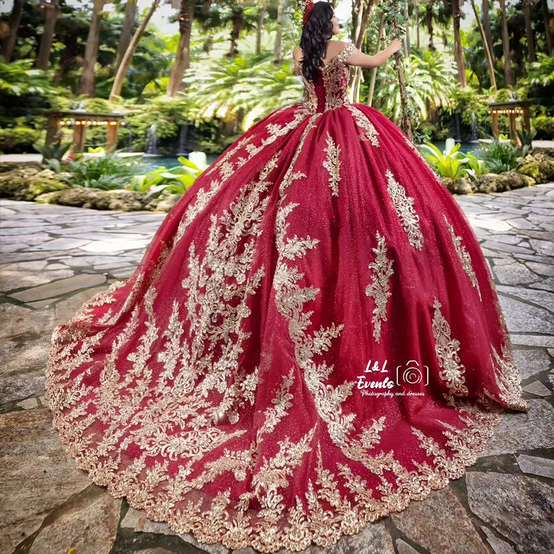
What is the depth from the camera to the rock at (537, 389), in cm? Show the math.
Edges: (524, 386), (551, 394)
Actual size across the line of sight ≈ 10.9 cm
Size in the image = √((551 − 524)² + (394 − 386)²) = 28 px
Focal length ≈ 450 px
Depth = focal length × actual size / size in the image = 450 × 10.9 / 28 = 175.2 cm
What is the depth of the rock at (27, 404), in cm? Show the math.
Edges: (17, 405), (37, 399)
Actual size across the line of sight ≈ 7.7 cm
Size in the image = √((37 − 17)² + (405 − 399)²) = 21 px
Depth = focal length × actual size / size in the image = 450 × 7.7 / 21 = 165.0 cm
